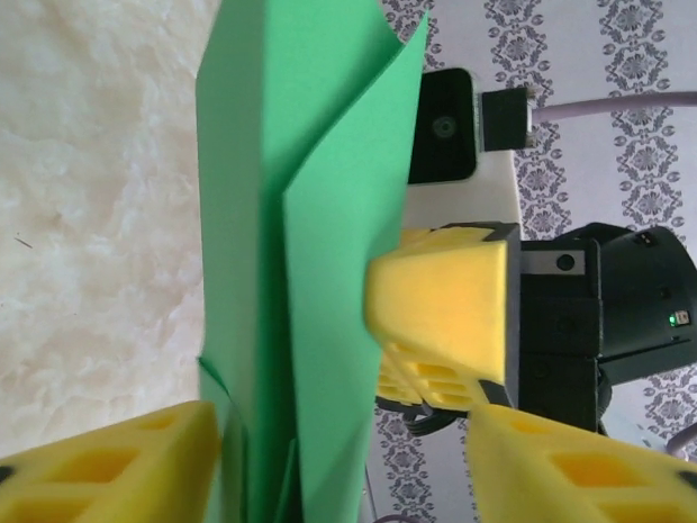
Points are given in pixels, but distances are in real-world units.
How far is pixel (30, 11) to pixel (96, 213)? Roughly is fine. Reply in plain English.

Roughly 12 cm.

If I'm looking through this camera, how far away is pixel (671, 128)? Roughly is fine. Reply in plain English.

It's about 66 cm away.

In this picture, how far from the camera is pixel (30, 11)? Roughly is fine. Reply in plain English.

Looks like 26 cm.

camera to pixel (96, 213) distance pls
Roughly is fine. Reply in plain English.

Depth: 28 cm.

Please tell me the depth of pixel (664, 457) as seen from the camera. Roughly is fine. Reply in plain English.

About 7 cm from the camera.

